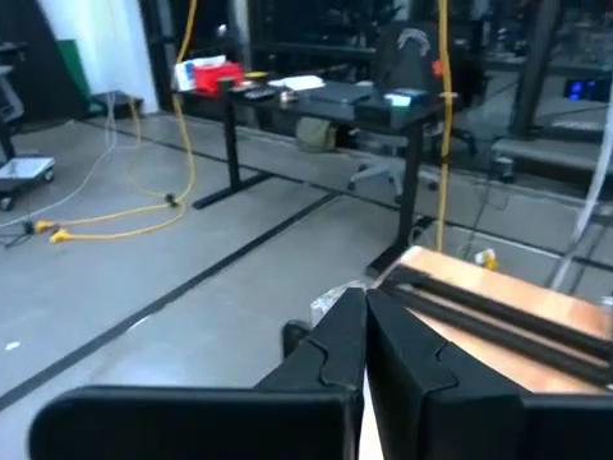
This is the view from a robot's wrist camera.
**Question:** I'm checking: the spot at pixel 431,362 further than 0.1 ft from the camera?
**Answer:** Yes

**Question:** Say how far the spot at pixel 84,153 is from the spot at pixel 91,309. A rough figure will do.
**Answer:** About 8 ft

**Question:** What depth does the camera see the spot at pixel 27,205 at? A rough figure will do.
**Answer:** About 10 ft

